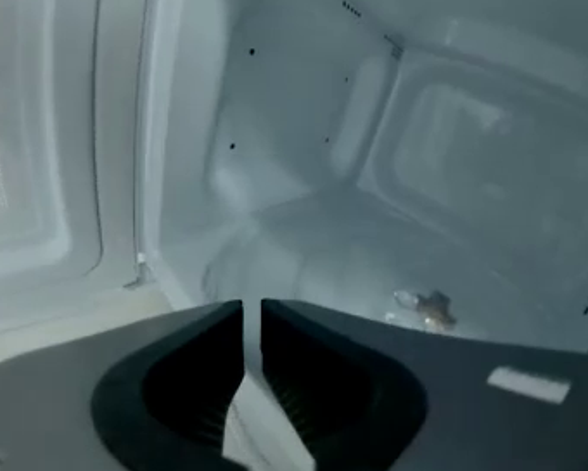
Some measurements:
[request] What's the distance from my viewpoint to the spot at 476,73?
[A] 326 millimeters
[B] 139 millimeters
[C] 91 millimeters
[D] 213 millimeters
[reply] [D] 213 millimeters
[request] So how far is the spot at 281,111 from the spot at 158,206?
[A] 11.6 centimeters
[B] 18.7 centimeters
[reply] [A] 11.6 centimeters
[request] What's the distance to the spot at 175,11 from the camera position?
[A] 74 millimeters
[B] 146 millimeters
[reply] [A] 74 millimeters
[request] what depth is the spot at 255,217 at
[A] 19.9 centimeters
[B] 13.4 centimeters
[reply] [A] 19.9 centimeters
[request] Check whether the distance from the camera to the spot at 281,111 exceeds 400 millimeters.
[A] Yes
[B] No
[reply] [B] No
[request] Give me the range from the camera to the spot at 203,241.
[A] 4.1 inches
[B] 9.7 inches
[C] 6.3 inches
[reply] [C] 6.3 inches
